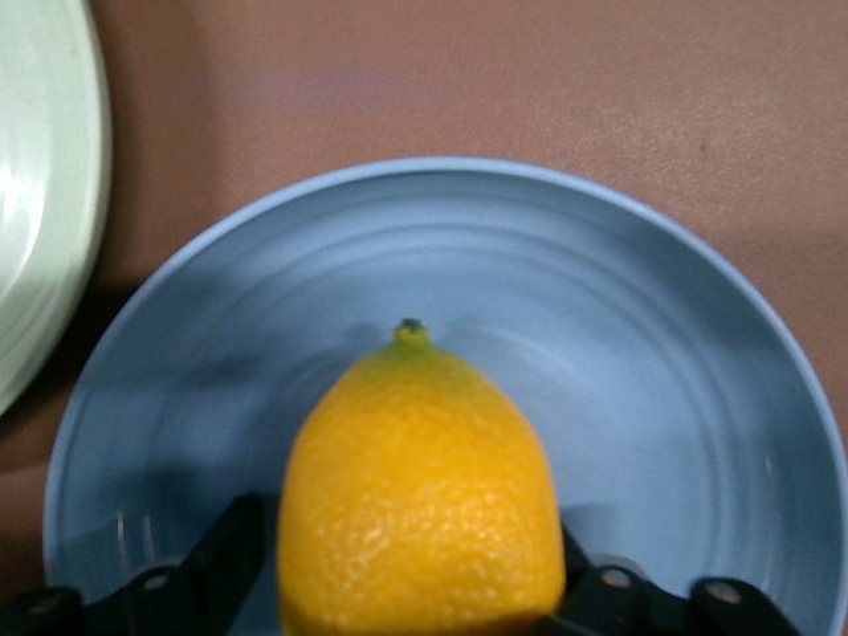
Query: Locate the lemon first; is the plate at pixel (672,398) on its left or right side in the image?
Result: right
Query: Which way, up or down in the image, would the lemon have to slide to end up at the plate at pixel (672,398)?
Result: up
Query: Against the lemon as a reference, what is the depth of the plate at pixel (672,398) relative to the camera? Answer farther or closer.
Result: farther
